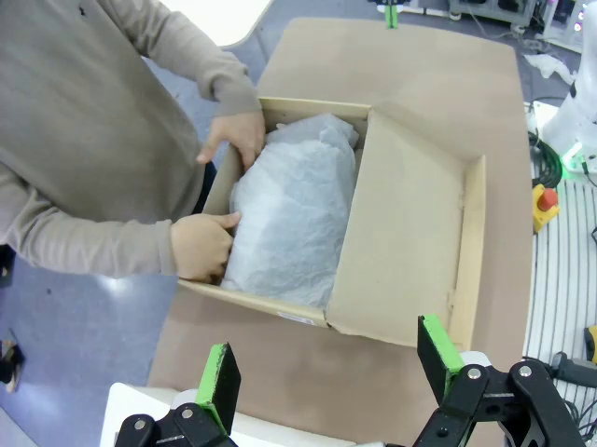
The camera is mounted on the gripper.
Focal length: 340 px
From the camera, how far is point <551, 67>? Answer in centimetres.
164 cm.
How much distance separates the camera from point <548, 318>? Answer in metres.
0.55 m.
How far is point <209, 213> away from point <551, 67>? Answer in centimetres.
244 cm.
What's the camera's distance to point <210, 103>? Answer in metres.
1.87 m.
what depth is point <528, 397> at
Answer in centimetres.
8 cm.
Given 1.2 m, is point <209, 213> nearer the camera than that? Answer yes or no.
Yes.
